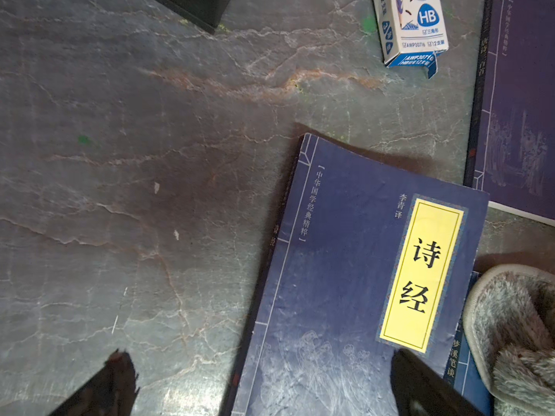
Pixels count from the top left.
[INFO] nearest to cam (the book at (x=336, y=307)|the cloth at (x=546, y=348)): book
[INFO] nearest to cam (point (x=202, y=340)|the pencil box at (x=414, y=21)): point (x=202, y=340)
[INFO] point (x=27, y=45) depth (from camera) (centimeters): 13.7
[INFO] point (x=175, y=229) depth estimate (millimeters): 156
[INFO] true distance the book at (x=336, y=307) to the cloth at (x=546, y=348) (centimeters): 17.0
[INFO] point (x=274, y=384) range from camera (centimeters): 16.3
